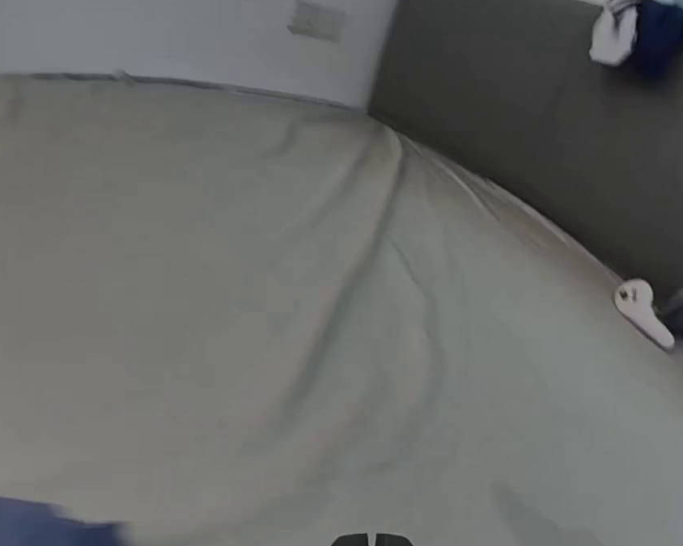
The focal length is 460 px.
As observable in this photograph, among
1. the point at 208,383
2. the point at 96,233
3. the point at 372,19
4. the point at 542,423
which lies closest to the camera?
the point at 208,383

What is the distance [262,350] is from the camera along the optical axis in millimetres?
360

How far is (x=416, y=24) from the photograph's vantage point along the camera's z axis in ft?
4.25

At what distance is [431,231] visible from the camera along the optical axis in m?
0.68

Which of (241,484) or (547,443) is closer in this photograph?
(241,484)

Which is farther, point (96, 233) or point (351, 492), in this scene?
point (96, 233)

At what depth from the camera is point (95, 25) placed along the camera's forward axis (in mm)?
1044

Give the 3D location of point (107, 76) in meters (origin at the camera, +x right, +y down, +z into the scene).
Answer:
(-0.649, -0.564, 1.123)

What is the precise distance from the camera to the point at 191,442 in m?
0.27

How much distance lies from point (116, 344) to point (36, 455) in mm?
111

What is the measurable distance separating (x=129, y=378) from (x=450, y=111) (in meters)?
1.12

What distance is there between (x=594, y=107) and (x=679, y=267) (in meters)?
0.36

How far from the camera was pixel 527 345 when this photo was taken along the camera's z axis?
18.82 inches

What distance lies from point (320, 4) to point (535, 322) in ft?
4.03

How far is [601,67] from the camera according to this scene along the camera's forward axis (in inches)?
31.00

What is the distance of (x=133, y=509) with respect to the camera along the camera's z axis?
0.708 ft

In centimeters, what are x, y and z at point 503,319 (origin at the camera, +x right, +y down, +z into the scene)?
(19.0, 5.1, 51.4)

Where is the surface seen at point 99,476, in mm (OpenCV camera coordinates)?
(-143, 112, 226)

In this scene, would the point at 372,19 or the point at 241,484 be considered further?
the point at 372,19

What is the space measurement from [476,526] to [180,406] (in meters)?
0.21

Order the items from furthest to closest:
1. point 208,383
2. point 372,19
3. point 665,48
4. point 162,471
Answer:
point 372,19
point 665,48
point 208,383
point 162,471

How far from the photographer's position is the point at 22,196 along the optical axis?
1.545 ft

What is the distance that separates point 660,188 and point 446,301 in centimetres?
53.9
